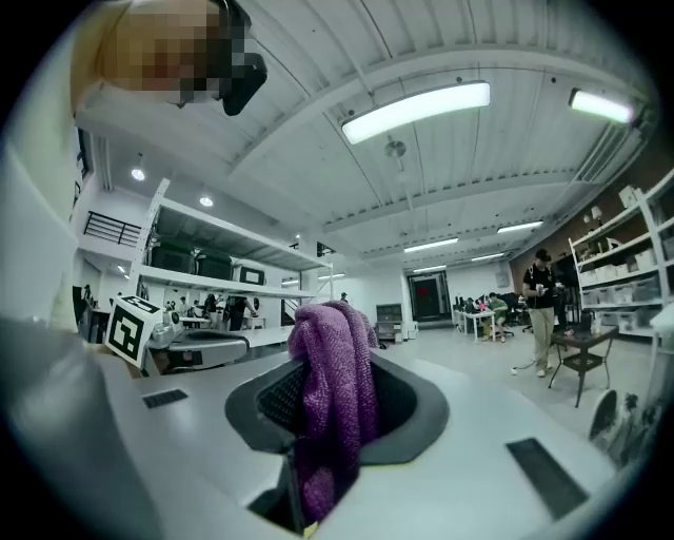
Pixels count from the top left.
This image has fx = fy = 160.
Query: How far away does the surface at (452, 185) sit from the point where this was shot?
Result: 201 cm
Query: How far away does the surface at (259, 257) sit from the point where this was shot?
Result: 177 cm
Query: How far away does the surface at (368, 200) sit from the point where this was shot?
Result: 249 cm
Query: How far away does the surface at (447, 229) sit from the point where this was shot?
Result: 339 cm
